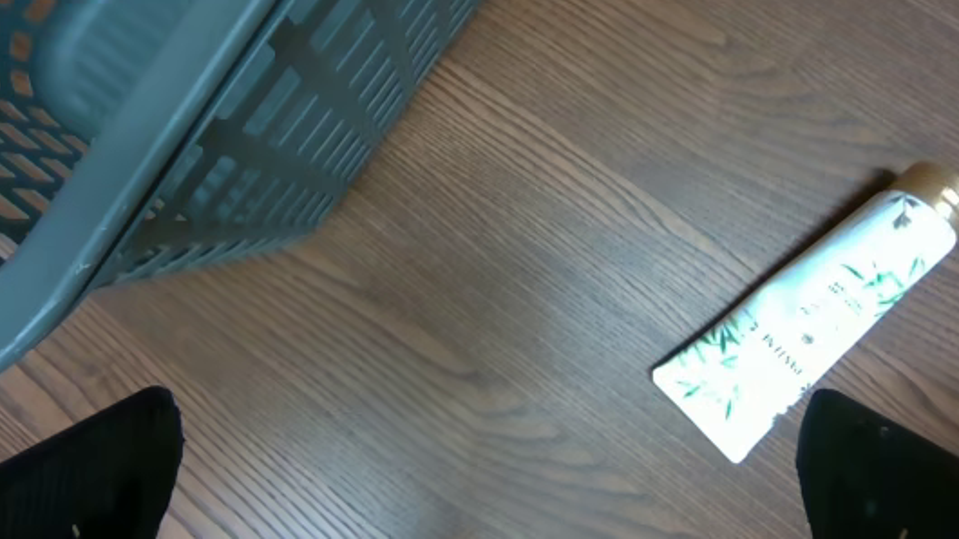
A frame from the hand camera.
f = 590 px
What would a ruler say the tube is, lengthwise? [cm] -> My estimate is 21.5 centimetres.
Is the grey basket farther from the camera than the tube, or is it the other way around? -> The tube is farther.
